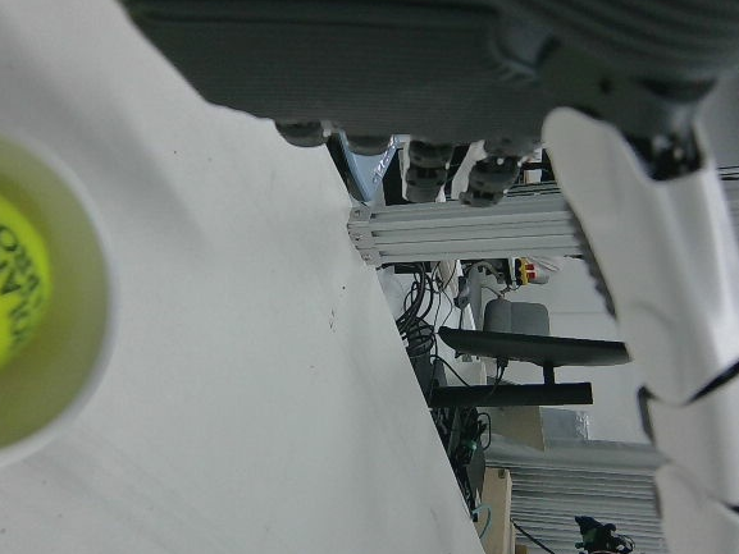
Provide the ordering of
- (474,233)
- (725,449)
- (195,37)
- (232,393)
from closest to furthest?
(195,37)
(725,449)
(232,393)
(474,233)

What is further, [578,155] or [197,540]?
[197,540]

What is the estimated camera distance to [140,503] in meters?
0.35

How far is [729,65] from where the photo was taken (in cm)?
7.2

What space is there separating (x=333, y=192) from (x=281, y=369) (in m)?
0.20

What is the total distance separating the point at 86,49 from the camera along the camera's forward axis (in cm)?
30.8

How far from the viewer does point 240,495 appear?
1.456 ft

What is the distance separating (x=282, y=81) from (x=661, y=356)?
12.3 centimetres

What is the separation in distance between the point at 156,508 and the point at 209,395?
7.8 cm

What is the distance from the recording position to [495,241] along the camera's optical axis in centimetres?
63.5

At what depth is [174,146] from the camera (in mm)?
375

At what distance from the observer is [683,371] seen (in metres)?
0.15

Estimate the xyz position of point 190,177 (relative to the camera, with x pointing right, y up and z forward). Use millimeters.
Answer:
(-118, 66, 390)

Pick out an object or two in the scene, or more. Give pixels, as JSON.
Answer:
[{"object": "cup", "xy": [87, 361]}]

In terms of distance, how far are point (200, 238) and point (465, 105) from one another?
0.33m

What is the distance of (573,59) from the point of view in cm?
8.2

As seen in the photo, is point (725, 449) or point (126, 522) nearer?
point (725, 449)

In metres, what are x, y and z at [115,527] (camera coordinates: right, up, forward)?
(-0.142, -0.141, 0.330)
